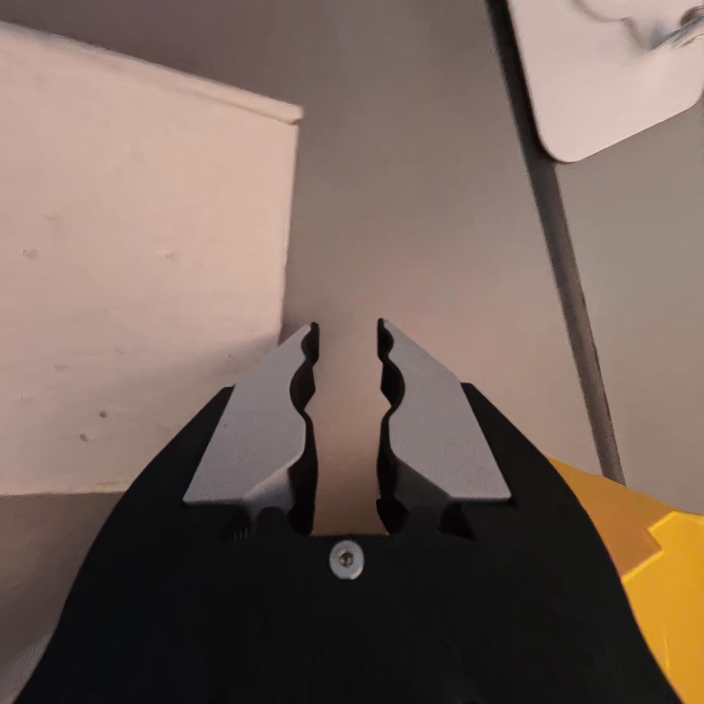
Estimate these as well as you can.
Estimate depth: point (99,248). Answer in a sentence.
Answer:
Point (99,248) lies at roughly 10.1 centimeters from the camera.
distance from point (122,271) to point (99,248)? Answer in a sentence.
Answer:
The Euclidean distance from point (122,271) to point (99,248) measures 0.9 centimeters.
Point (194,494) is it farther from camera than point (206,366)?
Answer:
no
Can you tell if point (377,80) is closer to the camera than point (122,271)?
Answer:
no
